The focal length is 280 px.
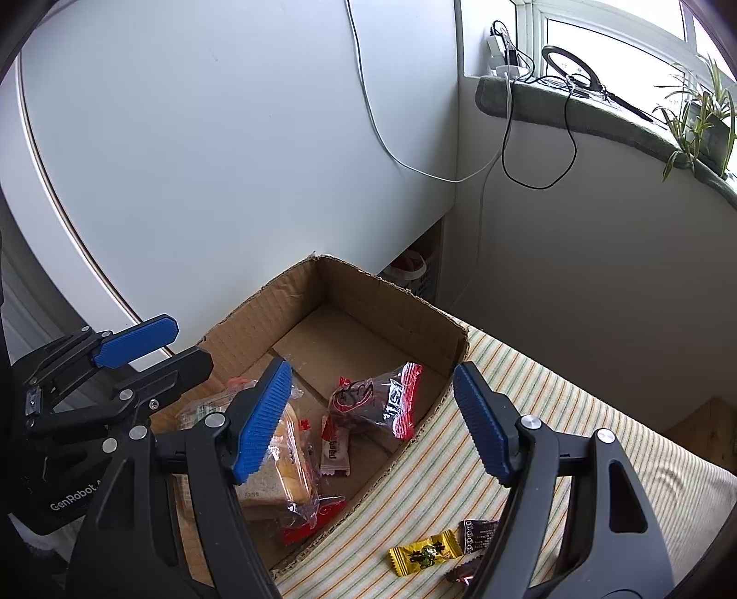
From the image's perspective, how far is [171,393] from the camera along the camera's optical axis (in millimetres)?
97

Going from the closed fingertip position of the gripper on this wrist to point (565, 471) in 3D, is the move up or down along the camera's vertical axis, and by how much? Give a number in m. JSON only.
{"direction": "down", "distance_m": 0.018}

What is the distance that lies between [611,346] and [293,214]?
2.351 feet

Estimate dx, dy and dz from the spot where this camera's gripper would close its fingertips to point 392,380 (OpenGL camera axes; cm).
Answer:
(1.3, -2.2, -4.9)

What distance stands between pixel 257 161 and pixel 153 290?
15.8 centimetres

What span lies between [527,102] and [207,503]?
1.922ft

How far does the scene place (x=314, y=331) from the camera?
268 millimetres

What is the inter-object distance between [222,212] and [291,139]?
103 mm

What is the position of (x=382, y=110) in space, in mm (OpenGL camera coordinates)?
(17, 244, -328)

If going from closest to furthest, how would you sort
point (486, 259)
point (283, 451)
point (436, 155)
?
point (283, 451), point (436, 155), point (486, 259)

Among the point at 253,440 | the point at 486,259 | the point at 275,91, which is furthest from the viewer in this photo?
the point at 486,259

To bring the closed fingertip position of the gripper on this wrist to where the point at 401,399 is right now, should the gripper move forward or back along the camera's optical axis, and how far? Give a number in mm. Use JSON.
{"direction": "forward", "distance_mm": 40}

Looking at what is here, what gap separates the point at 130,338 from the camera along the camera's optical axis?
11.7cm

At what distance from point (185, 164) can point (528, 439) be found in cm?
27.8

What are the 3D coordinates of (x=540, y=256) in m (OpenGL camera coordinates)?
(0.360, 0.074, -0.521)

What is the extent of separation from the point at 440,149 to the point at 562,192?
0.812 ft

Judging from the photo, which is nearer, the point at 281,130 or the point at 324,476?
the point at 324,476

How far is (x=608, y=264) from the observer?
0.409 metres

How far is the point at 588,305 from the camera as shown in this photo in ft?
1.594

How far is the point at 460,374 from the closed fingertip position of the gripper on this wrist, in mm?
42

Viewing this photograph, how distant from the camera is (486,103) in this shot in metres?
0.408

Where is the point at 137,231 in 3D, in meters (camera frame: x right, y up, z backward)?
(-0.194, 0.050, -0.174)

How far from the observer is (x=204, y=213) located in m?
0.222

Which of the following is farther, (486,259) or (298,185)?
(486,259)

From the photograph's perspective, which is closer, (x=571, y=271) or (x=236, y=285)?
(x=236, y=285)

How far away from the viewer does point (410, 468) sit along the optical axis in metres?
0.179

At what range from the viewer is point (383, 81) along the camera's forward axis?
0.301 metres
